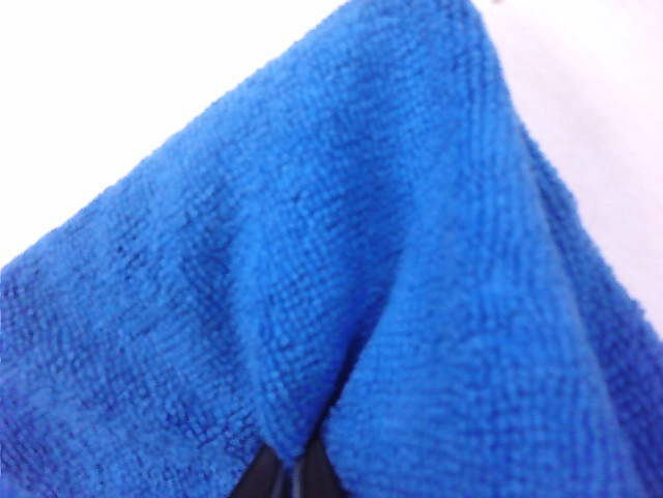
Measure the spot at pixel column 621, row 32 to the spot at pixel column 449, row 197, straight line. Measure in cm.
~5.6 centimeters
depth of the spot at pixel column 449, row 197
Measure in cm.
~8.6 centimeters
the camera and the spot at pixel column 97, row 419 more than 17 centimeters apart? True or false?
false
Need to know the nearer one: the spot at pixel column 621, row 32 or the spot at pixel column 551, row 312.
the spot at pixel column 551, row 312
If I'm looking through this camera, how far away is the spot at pixel column 448, row 180 in cm?
~8.6 centimeters
what depth is the spot at pixel column 111, row 158 at
Measure in cm.
~13.1 centimeters
How far away does the spot at pixel column 606, row 154 sit from the point where this was shot in cm?
~9.9 centimeters
